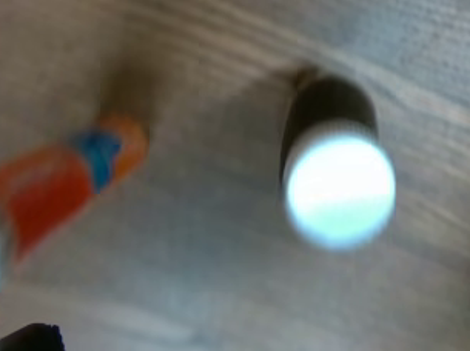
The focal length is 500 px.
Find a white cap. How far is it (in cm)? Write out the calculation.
Pixel: (339, 180)
Opposite edges: (284, 186), (395, 186)
Size in the image = 395 - 284 = 111 px
Physical size: about 2.9 cm
Depth = focal length * physical size / size in the image = 500 * 2.9 / 111 = 13.1 cm
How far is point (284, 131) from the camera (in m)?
0.24
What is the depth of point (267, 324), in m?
0.26
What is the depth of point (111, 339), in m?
0.26
